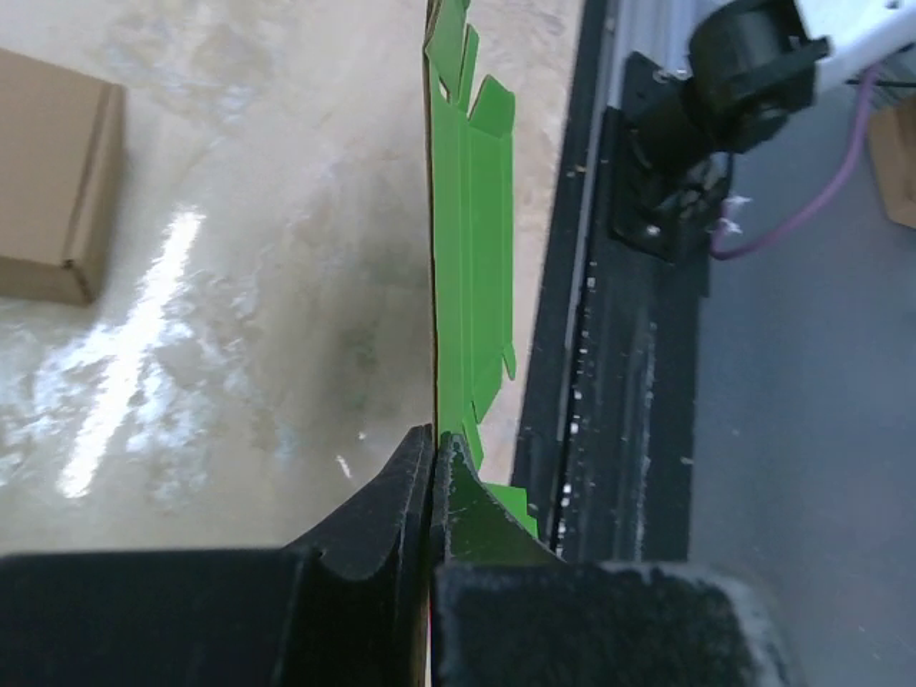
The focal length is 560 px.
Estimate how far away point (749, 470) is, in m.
0.450
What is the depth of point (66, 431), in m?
0.250
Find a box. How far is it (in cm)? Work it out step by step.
Location: (62, 115)
Endpoints: (62, 69), (62, 301)
Apparent size = 301 - 69 = 232 px
True size: about 10.0 cm
Distance = focal length * true size / apparent size = 560 * 10.0 / 232 = 24.1 cm
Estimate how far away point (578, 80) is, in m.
0.480
